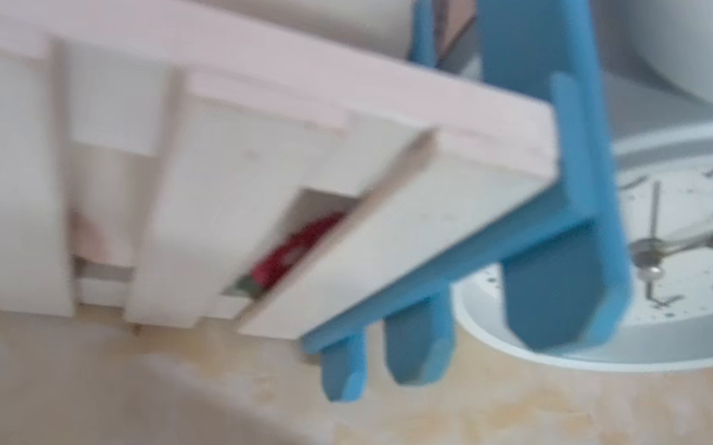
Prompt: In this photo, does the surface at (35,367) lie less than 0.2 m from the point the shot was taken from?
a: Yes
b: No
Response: a

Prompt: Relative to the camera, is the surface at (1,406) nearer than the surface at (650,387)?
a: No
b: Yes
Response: b

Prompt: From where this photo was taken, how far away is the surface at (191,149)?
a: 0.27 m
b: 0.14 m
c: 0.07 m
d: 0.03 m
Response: c

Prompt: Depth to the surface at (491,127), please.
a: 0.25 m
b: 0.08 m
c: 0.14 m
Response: b

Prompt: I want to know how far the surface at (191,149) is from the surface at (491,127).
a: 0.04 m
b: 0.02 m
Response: a

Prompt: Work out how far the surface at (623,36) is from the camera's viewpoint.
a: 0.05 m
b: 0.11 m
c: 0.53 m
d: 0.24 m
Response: b

